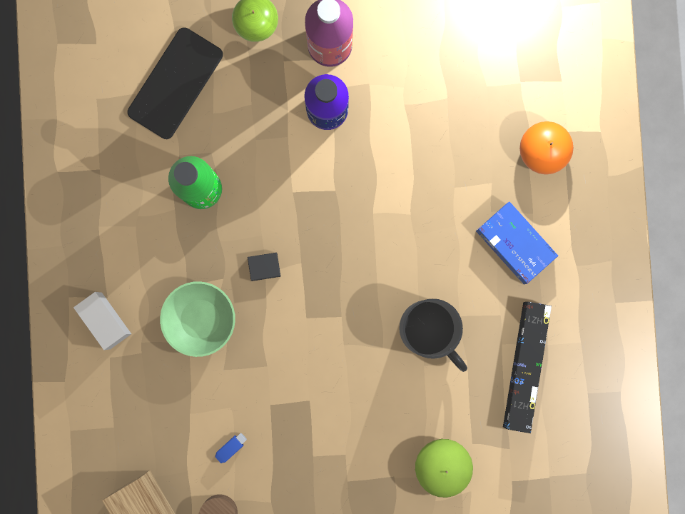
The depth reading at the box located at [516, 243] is 5.4 ft.
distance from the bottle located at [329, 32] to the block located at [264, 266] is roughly 1.1 ft
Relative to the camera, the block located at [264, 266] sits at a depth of 5.4 ft.
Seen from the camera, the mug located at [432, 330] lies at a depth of 5.5 ft.
